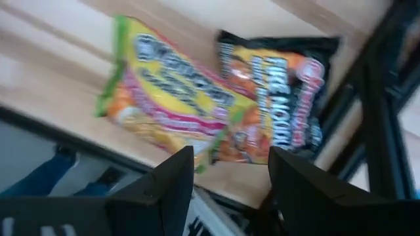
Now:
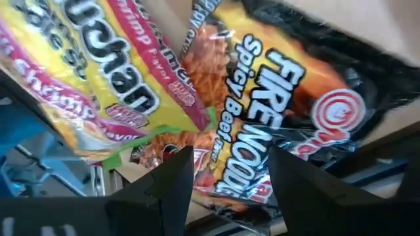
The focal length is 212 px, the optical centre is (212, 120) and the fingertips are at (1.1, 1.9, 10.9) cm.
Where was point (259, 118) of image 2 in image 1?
[278, 91]
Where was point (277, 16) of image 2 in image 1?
[258, 43]
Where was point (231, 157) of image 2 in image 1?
[273, 120]
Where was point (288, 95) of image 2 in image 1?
[285, 74]
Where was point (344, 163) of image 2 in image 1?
[330, 100]
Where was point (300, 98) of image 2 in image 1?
[291, 72]
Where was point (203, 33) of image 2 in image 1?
[234, 65]
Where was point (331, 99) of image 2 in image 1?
[304, 66]
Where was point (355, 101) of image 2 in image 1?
[315, 62]
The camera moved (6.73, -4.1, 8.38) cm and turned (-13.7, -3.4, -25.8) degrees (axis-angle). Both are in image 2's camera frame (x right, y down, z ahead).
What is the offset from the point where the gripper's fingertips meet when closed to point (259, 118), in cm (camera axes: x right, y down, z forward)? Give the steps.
In image 1: (278, 91)
Lens distortion: small
Without the rotation = (278, 91) rotated by (13.7, 3.4, 25.8) degrees = (313, 75)
Shift in x = 313 - 259 = 54 px
Pixels from centre = 313 - 212 = 101 px
Depth = (focal length · move right - pixels from centre · move ahead) / shift = (212 · 6.73 - 101 · 8.38) / 54 = (1426.76 - 846.38) / 54 = 580.38 / 54 = 10.7 cm
Right of the camera = (x - centre x) · depth / focal length = (259 - 212) · 10.7 / 212 = 2.4 cm
Down from the camera = (y - centre y) · depth / focal length = (118 - 120) · 10.7 / 212 = -0.1 cm
Offset = (right, down, depth) - fingertips = (2.4, -0.1, 10.7) - (1.1, 1.9, 10.9) = (1.3, -2.0, -0.2) cm
Between the fingers? no
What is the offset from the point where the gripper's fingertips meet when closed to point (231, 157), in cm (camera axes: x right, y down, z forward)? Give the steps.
In image 1: (273, 120)
Lens distortion: small
Without the rotation = (273, 120) rotated by (13.7, 3.4, 25.8) degrees = (293, 100)
Shift in x = 293 - 231 = 62 px
Pixels from centre = 293 - 212 = 81 px
Depth = (focal length · move right - pixels from centre · move ahead) / shift = (212 · 6.73 - 81 · 8.38) / 62 = (1426.76 - 678.78) / 62 = 747.98 / 62 = 12.1 cm
Right of the camera = (x - centre x) · depth / focal length = (231 - 212) · 12.1 / 212 = 1.1 cm
Down from the camera = (y - centre y) · depth / focal length = (157 - 120) · 12.1 / 212 = 2.1 cm
Offset = (right, down, depth) - fingertips = (1.1, 2.1, 12.1) - (1.1, 1.9, 10.9) = (0.0, 0.2, 1.2) cm
Between the fingers? maybe
